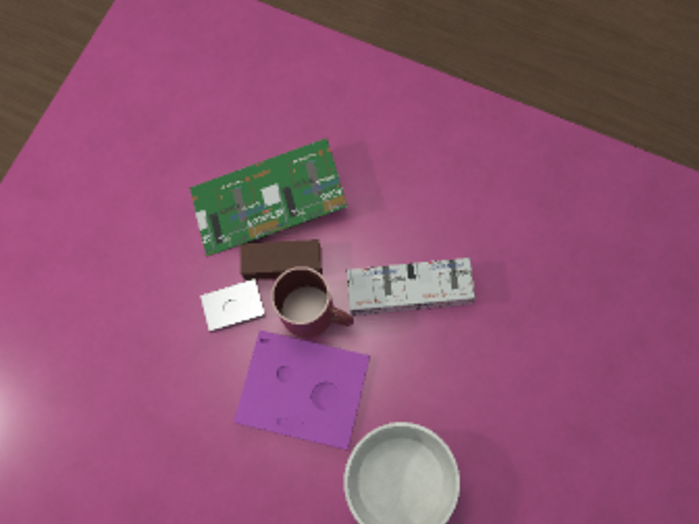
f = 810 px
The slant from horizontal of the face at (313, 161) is 12°.
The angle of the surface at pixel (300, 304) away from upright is 89°.
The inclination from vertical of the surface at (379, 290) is 90°.
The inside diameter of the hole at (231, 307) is 2.5 cm.
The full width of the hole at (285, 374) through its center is 2.4 cm.
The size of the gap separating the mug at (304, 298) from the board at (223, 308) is 2.1 cm.
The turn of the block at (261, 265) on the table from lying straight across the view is 3°.
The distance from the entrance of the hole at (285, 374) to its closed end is 0.7 cm.
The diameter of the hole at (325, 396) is 4.0 cm.
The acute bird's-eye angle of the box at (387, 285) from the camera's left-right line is 5°.
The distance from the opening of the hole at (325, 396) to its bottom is 1.0 cm.
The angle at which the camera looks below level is 75°.
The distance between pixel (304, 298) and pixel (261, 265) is 8.3 cm.
